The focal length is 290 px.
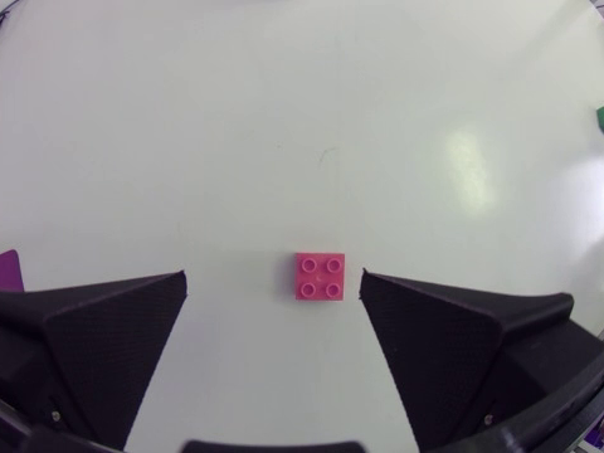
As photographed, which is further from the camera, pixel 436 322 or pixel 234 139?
pixel 234 139

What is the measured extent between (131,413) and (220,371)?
15.1 cm

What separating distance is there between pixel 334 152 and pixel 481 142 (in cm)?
13.9

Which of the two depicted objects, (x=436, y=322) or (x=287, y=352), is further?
(x=287, y=352)

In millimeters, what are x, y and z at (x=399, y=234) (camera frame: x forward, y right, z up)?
(206, 74, -7)

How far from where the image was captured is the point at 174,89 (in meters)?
0.21

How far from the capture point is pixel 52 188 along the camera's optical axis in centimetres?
20.2

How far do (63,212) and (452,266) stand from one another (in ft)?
1.15

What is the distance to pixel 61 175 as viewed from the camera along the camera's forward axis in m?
0.20

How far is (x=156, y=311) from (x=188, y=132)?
17.0 centimetres

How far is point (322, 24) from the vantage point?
0.703ft

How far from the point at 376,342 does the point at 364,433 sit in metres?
0.09

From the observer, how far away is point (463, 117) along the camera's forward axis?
21.3 cm

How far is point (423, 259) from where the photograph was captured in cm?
20.6

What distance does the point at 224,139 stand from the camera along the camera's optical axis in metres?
0.21

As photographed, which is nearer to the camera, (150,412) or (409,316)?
(409,316)

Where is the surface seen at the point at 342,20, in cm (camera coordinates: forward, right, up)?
(21.5, 4.4, 19.0)

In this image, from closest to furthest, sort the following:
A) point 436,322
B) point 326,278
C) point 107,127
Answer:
point 436,322 → point 326,278 → point 107,127

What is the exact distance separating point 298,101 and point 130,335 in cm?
20.0

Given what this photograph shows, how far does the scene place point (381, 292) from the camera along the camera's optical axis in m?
0.10

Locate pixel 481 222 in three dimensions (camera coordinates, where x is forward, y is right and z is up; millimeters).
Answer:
(208, 153, 1)

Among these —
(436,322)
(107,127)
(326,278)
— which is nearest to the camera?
(436,322)

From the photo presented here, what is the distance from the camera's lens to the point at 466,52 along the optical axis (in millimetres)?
217
